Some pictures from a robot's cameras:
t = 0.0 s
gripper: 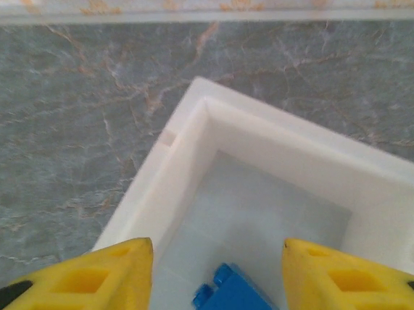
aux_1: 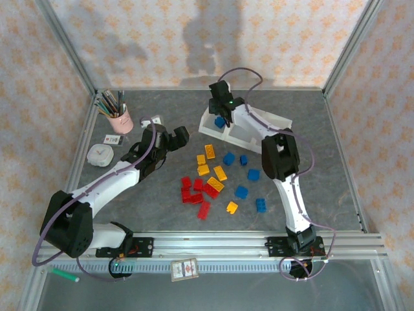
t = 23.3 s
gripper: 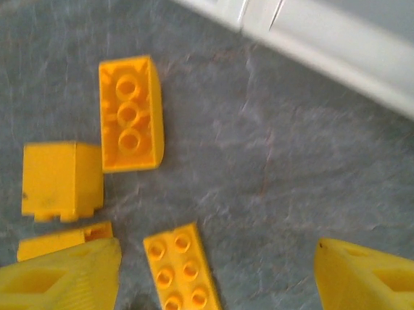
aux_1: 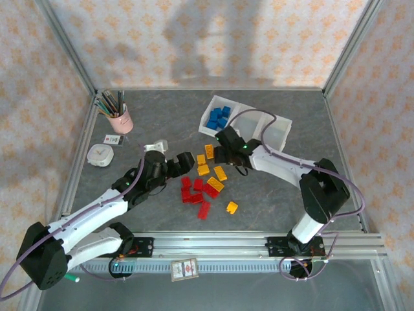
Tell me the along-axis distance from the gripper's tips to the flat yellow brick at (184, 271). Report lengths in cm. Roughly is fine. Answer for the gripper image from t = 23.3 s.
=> 5 cm.
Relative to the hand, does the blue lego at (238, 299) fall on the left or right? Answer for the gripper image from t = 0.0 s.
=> Right for the blue lego at (238, 299).
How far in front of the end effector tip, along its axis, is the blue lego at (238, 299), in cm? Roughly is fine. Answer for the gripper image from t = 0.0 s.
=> 3 cm.
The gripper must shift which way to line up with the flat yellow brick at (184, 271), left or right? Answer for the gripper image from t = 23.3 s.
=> That's left.
